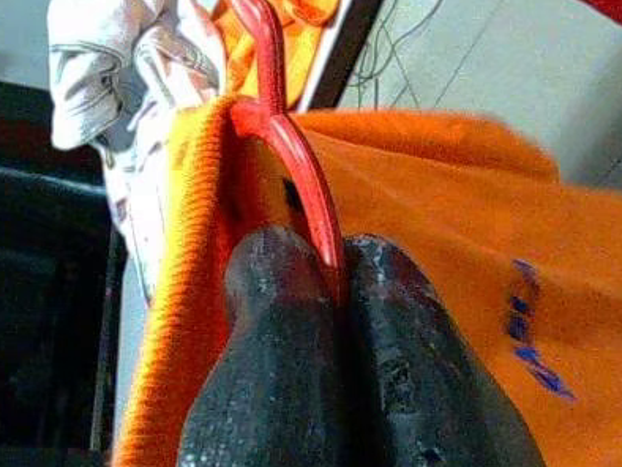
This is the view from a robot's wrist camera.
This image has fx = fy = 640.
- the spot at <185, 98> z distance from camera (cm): 57
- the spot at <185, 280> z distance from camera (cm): 10
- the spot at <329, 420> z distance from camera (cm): 6
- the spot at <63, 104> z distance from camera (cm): 62
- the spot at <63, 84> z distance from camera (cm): 60
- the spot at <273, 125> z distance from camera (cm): 10
